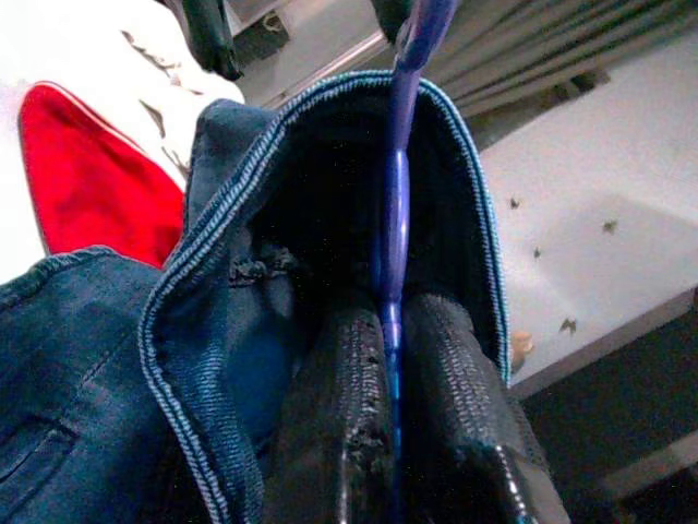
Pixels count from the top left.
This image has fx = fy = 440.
<question>The spot at pixel (189, 250) — depth?
a: 3.5 centimetres
b: 7.5 centimetres</question>
<answer>b</answer>
<question>Checking: how far is the spot at pixel (48, 163) from my camera right now?
a: 30.8 centimetres
b: 17.7 centimetres</question>
<answer>a</answer>
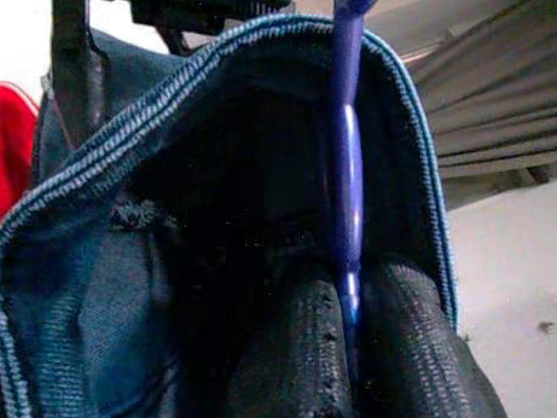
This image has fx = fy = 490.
<question>The spot at pixel (29, 360) — depth?
a: 4.1 centimetres
b: 2.3 centimetres
c: 7.5 centimetres
d: 13.7 centimetres</question>
<answer>c</answer>
<question>Checking: how far is the spot at pixel (366, 392) from my camera right now?
a: 25.2 centimetres
b: 6.5 centimetres
c: 12.8 centimetres
d: 49.7 centimetres</question>
<answer>b</answer>
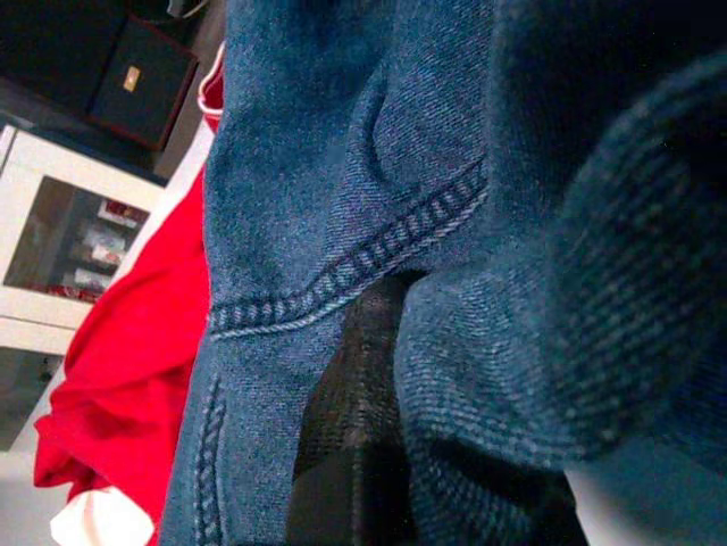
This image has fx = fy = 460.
<question>The spot at pixel (398, 263) — depth?
a: 15.7 centimetres
b: 26.3 centimetres
c: 9.4 centimetres</question>
<answer>c</answer>
<question>Checking: how far is the spot at pixel (242, 365) from my camera right now?
a: 15.5 centimetres
b: 23.6 centimetres
c: 10.2 centimetres
d: 35.9 centimetres</question>
<answer>c</answer>
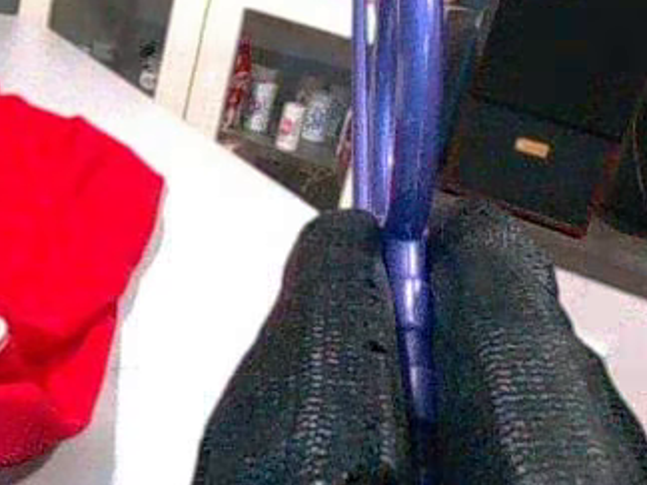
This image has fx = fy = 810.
<question>The spot at pixel (100, 430) — depth?
a: 70.2 centimetres
b: 49.1 centimetres
c: 34.3 centimetres
d: 24.0 centimetres</question>
<answer>c</answer>
<question>Checking: how far is the spot at pixel (246, 108) from my camera right now?
a: 76.4 centimetres
b: 131.4 centimetres</question>
<answer>b</answer>
